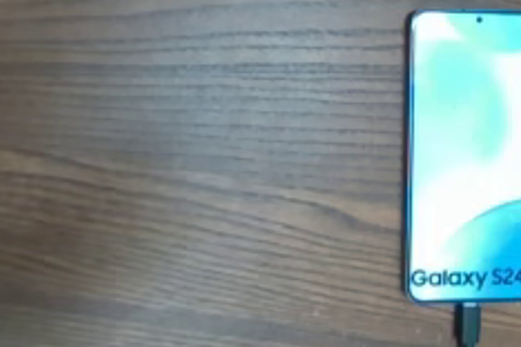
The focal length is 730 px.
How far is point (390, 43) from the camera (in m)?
0.390
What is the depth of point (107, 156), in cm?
37.4
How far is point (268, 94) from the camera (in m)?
0.383
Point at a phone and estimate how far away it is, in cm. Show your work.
Position in the image: (477, 47)
Endpoints: (470, 300), (476, 11)
Span in the image = sqrt((476 - 470)^2 + (300 - 11)^2) = 289 px
True span: about 15.6 cm
Depth = focal length * true span / span in the image = 730 * 15.6 / 289 = 39.4 cm
